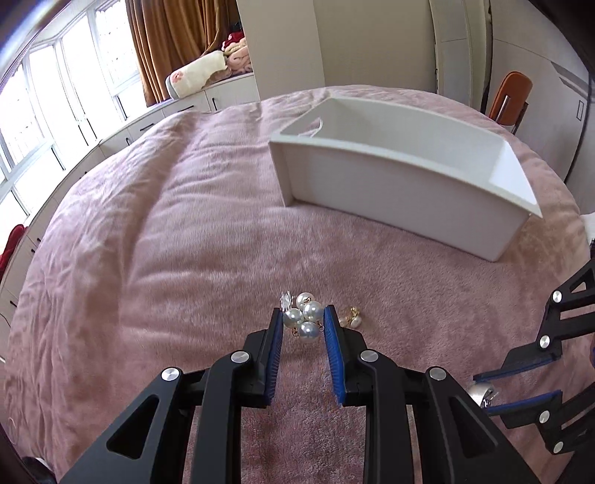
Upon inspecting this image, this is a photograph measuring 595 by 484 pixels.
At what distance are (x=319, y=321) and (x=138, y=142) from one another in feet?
2.428

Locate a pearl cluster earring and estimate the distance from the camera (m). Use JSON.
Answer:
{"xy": [305, 317], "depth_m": 0.120}

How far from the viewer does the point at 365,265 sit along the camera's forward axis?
223mm

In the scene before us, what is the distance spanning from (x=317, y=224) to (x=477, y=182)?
178mm

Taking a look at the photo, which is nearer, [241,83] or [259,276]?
[259,276]

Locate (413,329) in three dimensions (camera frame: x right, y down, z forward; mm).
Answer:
(104, 66, 183)

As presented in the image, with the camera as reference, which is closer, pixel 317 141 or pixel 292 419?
pixel 292 419

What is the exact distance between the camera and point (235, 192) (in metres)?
0.310

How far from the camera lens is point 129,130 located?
1220 mm

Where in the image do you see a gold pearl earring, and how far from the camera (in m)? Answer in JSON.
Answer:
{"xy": [351, 318], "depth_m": 0.196}

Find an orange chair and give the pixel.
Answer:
[507,97]

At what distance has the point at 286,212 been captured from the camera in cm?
28.2

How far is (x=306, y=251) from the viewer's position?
239 mm

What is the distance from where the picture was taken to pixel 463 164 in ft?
0.865

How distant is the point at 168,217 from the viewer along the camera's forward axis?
0.281m

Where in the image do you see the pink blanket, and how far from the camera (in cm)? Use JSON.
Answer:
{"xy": [167, 260], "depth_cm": 23.6}

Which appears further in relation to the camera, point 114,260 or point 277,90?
point 277,90

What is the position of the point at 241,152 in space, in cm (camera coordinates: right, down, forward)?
(-10.8, -19.6, 38.6)

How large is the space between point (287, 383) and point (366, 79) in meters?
1.531

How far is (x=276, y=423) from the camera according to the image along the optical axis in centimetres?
14.8

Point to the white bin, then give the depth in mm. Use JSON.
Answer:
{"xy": [409, 185], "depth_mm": 194}

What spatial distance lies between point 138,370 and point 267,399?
7.29 inches
